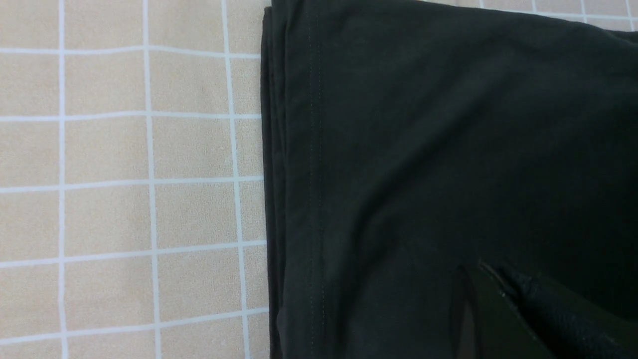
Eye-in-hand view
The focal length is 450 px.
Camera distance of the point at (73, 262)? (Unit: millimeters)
~247 mm
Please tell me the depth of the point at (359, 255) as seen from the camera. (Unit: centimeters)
~26.7 cm
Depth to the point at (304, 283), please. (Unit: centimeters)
~26.0 cm
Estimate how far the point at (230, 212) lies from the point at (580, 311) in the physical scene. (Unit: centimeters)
~20.9 cm
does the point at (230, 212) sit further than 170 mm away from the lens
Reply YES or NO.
YES
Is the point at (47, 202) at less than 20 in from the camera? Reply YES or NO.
YES
